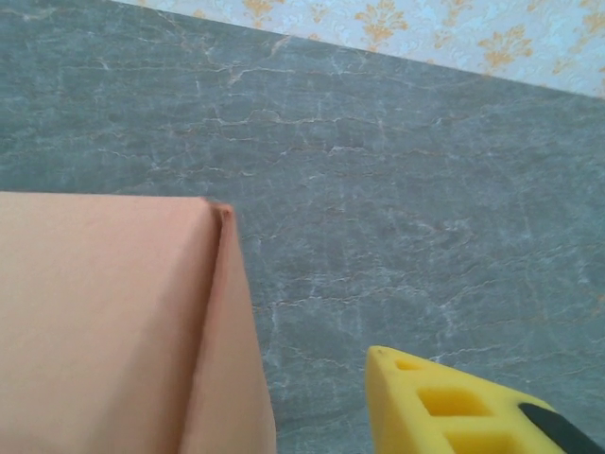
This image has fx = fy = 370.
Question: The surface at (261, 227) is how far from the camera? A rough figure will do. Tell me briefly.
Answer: It's about 33cm away.

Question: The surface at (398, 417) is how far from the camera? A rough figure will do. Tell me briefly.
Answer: It's about 7cm away.

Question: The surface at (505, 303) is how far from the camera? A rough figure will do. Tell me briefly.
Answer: It's about 33cm away.

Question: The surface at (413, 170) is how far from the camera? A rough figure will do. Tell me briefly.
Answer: It's about 38cm away.

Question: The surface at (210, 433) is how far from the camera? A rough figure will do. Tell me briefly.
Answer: It's about 6cm away.

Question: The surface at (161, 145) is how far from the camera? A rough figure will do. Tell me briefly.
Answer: It's about 36cm away.

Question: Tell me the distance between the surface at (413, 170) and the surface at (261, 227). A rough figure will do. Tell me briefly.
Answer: Straight line: 17cm.

